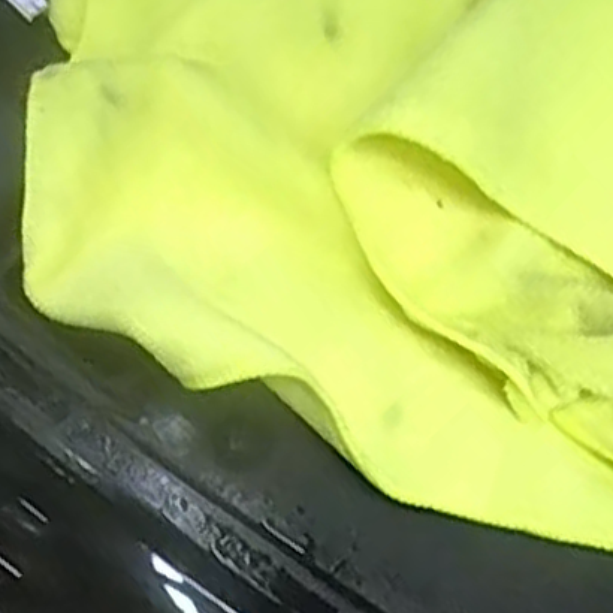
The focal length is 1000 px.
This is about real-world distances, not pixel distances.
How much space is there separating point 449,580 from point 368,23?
7.86 inches

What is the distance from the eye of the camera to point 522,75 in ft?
1.168

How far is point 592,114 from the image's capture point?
1.190 feet

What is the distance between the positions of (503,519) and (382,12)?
0.185 metres

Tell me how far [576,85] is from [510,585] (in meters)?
0.168

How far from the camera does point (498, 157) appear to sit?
35.5cm

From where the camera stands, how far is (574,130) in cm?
36.1

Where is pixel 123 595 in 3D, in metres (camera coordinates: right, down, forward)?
(-0.062, 0.099, 0.331)

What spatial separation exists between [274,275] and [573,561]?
0.440 feet

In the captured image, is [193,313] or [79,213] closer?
[193,313]

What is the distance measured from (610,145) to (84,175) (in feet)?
0.591

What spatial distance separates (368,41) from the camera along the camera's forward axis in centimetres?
38.0

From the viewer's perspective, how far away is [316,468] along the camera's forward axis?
0.329 m

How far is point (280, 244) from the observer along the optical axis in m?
0.354

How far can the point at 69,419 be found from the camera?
0.340 metres

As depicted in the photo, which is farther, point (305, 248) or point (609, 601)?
point (305, 248)

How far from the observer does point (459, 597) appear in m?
0.317

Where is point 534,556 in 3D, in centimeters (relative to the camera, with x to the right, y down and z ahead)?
(7.3, 8.0, 32.2)

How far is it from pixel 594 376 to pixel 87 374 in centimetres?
17.2

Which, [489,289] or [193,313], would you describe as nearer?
[193,313]

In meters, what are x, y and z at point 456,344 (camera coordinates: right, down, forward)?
(0.051, 0.014, 0.354)
